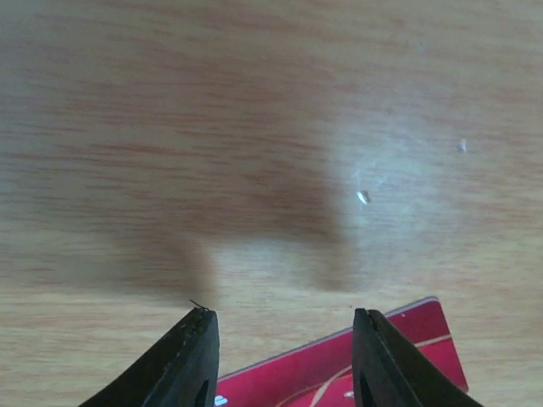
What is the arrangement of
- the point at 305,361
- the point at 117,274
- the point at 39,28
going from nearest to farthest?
the point at 39,28, the point at 117,274, the point at 305,361

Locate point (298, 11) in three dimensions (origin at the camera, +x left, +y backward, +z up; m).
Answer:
(-0.005, -0.068, 0.033)

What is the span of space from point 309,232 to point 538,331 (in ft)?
0.285

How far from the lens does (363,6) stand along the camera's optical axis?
6.8cm

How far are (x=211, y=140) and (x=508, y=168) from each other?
0.067 m

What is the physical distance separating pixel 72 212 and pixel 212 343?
0.043 meters

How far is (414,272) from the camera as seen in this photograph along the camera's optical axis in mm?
105

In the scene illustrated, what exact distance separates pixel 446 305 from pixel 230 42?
0.091 metres

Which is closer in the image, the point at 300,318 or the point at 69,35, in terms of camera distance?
the point at 69,35

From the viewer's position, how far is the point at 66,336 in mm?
106

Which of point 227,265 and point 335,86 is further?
point 227,265

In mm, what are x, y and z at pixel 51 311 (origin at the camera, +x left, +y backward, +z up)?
(54, -101, -27)

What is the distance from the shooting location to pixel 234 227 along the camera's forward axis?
9.2cm

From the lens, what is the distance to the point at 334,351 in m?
0.119

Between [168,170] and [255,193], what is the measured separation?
0.74 inches

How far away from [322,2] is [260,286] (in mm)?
67

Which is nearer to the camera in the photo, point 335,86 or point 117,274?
point 335,86

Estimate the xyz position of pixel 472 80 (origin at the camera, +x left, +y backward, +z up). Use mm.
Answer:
(-40, -77, 24)

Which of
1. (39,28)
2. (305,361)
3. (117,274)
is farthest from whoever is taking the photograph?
(305,361)

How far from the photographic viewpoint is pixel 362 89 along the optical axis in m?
0.077

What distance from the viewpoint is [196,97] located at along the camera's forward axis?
7.5 cm

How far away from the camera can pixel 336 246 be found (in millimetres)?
97

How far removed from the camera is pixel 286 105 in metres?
0.077
